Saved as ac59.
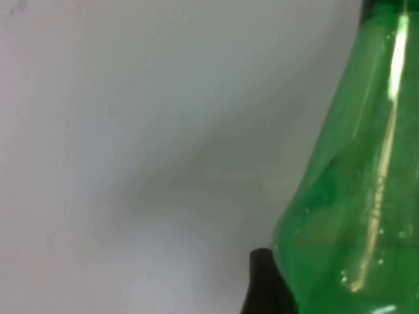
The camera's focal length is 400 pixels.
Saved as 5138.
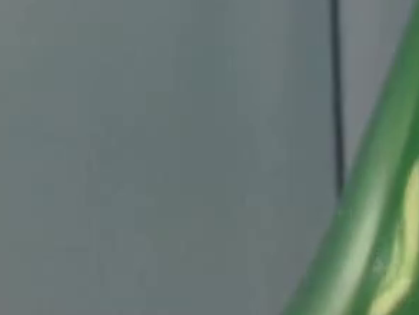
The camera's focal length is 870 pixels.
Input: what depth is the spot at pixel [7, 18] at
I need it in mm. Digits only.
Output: 397
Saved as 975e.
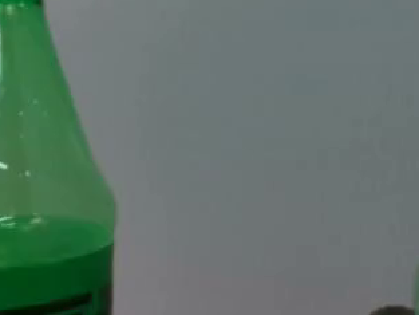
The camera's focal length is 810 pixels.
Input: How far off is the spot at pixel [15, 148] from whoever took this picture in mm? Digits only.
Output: 204
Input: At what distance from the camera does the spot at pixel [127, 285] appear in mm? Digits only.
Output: 407
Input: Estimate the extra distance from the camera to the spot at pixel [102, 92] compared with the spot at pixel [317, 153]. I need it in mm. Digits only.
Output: 75
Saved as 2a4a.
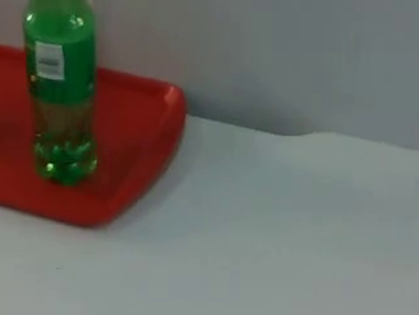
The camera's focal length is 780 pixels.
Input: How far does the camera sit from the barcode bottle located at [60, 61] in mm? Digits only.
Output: 669
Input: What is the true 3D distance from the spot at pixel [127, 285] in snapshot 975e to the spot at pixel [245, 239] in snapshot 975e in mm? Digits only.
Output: 78
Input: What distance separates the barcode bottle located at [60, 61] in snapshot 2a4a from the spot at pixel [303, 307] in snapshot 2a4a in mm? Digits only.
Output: 293
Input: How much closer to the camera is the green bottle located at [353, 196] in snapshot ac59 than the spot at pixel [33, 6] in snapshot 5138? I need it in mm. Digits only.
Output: 270
